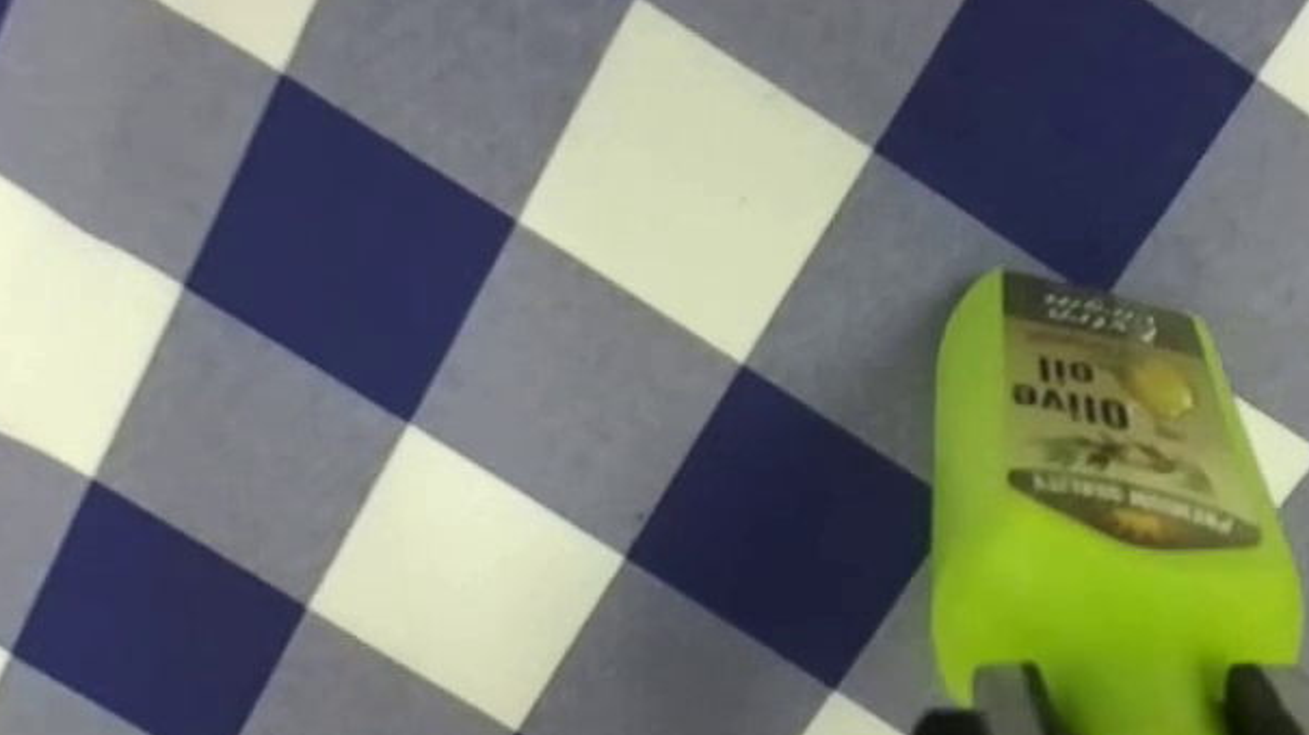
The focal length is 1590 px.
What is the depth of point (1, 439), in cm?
27.9
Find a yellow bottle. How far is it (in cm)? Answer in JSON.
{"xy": [1106, 537], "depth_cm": 17.2}
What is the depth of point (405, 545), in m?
0.278
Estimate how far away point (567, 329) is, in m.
0.262
